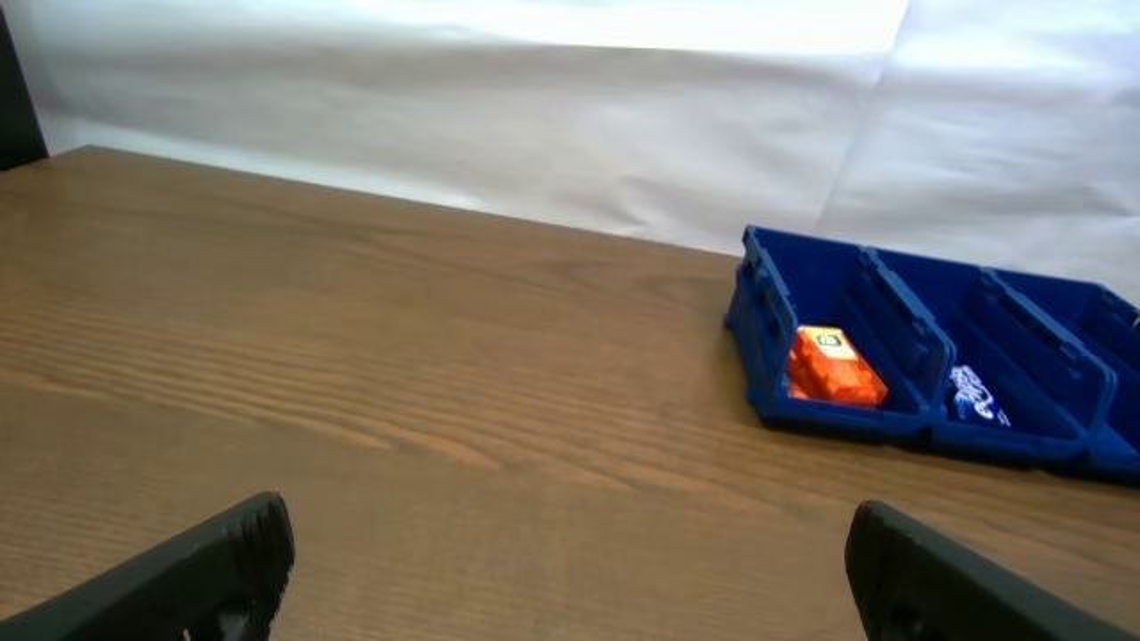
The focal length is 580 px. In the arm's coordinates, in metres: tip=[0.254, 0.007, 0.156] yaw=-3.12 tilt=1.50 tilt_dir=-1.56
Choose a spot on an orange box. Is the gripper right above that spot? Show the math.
Orange box: pixel (832, 374)
Where the gripper would land: below the picture
Error right in the picture ~ 0.180 m
Error up in the picture ~ 0.246 m
Picture right, in the arm's axes = (cos(yaw), sin(yaw)) = (cos(-3.12), sin(-3.12)) = (-1.000, -0.022)
Picture up, in the arm's axes = (-sin(yaw), cos(yaw)) = (0.022, -1.000)
Move = error right * picture right + error up * picture up = 0.180 * (-1.000, -0.022) + 0.246 * (0.022, -1.000) = (-0.175, -0.250) m
New position = tip + move = (0.254, 0.007) + (-0.175, -0.250) = (0.079, -0.243) m
Length of the move = sqrt((-0.175)**2 + (-0.250)**2) = 0.305 m
Lined up (within 0.02 m)? 0.305 >= 0.02, so no
